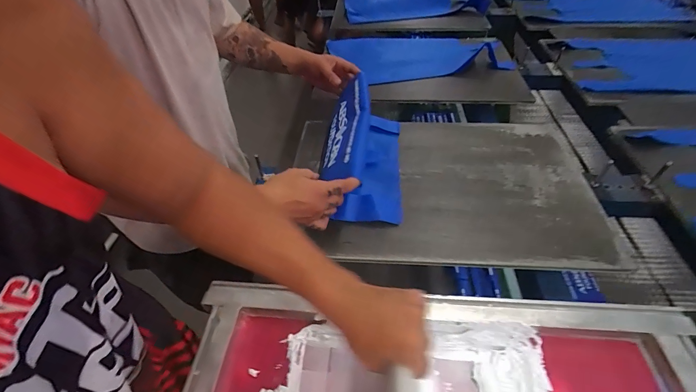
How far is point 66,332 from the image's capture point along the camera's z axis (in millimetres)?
175

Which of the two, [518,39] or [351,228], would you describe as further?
[518,39]

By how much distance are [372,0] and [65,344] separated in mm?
1811

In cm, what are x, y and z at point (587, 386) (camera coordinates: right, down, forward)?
(30.1, 24.0, 40.8)

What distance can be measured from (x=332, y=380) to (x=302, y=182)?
275mm

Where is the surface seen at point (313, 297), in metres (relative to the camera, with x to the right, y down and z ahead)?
(-0.034, 0.102, 0.326)

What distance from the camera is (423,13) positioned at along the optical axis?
1.507 meters

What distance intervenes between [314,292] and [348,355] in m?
0.175

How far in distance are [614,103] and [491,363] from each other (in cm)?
83.0

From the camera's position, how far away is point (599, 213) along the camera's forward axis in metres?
0.595

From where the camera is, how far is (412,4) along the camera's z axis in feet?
4.855

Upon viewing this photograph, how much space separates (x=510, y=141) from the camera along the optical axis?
755 millimetres

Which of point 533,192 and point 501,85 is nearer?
point 533,192

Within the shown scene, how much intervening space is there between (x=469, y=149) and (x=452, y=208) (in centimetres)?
19.5

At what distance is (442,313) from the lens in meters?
0.457

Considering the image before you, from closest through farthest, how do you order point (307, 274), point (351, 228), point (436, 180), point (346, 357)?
point (307, 274)
point (346, 357)
point (351, 228)
point (436, 180)

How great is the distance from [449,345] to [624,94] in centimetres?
84.8

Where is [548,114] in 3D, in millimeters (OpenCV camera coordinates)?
(602, -244, 976)

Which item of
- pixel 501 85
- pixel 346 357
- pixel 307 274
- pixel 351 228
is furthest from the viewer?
pixel 501 85

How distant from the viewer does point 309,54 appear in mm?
763

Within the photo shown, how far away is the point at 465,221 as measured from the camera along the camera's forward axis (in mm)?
594

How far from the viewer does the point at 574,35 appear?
1054 millimetres

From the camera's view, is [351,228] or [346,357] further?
[351,228]
